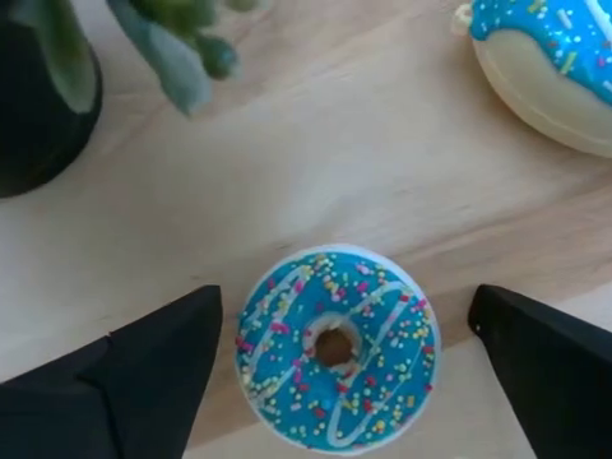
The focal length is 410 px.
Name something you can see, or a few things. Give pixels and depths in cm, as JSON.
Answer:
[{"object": "small blue-iced donut", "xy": [334, 347], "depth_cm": 10.6}, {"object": "larger blue donut", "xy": [601, 64], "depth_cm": 10.3}]

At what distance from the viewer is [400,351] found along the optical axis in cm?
10.0

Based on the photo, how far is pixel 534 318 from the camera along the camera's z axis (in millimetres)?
82

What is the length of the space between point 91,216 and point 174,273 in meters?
0.036

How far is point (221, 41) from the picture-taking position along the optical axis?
0.508 feet

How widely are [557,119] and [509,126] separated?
25 mm

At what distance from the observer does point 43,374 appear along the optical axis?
0.205ft

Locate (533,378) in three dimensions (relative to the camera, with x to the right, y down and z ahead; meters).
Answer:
(0.047, 0.030, 0.082)

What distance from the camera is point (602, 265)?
12.7 cm

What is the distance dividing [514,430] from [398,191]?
80mm

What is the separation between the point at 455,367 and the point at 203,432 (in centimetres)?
7.8

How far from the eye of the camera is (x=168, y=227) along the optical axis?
139 mm

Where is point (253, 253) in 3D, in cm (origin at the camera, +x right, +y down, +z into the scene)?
(-1.7, 0.8, 13.5)

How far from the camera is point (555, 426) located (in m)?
0.076

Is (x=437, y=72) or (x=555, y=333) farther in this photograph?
(x=437, y=72)

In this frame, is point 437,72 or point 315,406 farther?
point 437,72

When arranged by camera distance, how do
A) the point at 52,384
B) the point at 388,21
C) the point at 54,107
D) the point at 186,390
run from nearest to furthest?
1. the point at 52,384
2. the point at 186,390
3. the point at 54,107
4. the point at 388,21

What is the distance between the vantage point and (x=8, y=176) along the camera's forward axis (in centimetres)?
12.9
